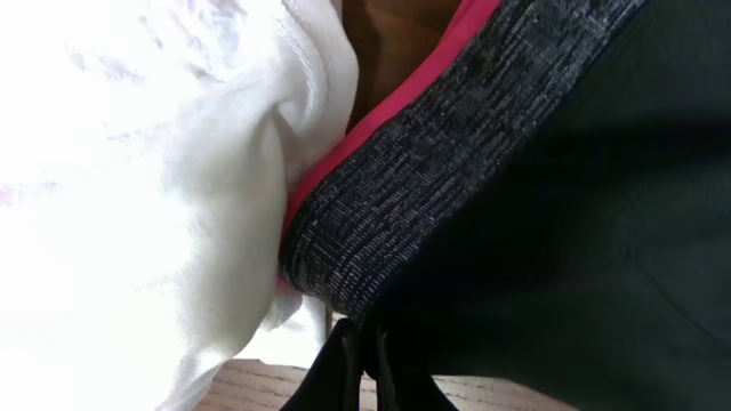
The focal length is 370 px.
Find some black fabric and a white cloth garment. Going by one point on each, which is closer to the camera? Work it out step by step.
Black fabric: pixel (425, 163), depth ~ 12.8 cm
White cloth garment: pixel (176, 98), depth ~ 9.7 cm
Comparison: 9.7 < 12.8
Closer: white cloth garment
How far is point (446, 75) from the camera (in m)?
0.13
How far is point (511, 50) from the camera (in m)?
0.13
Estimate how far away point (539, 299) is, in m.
0.16
